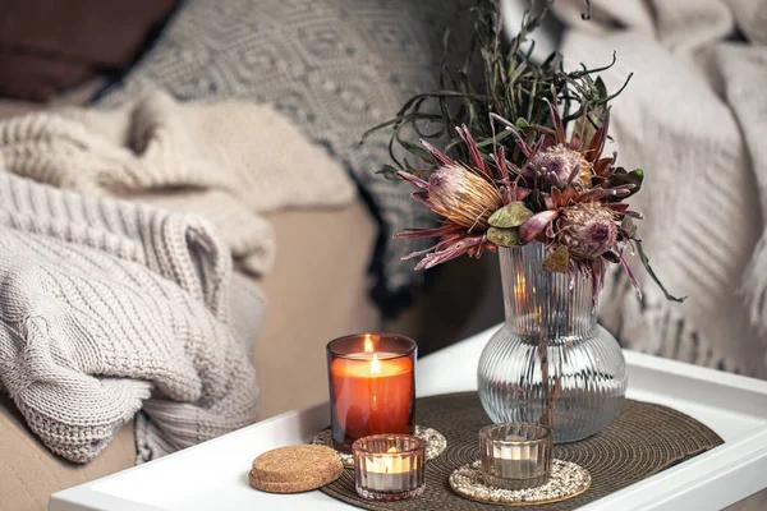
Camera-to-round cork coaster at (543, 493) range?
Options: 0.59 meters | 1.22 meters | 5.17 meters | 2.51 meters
1.22 meters
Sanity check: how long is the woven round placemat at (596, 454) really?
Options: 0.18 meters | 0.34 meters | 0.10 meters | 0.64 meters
0.34 meters
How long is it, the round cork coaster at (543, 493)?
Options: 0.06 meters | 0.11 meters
0.11 meters
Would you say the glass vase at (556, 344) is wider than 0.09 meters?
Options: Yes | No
Yes
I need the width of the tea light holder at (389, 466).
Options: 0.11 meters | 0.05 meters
0.05 meters
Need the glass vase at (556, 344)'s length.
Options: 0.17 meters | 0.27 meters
0.17 meters
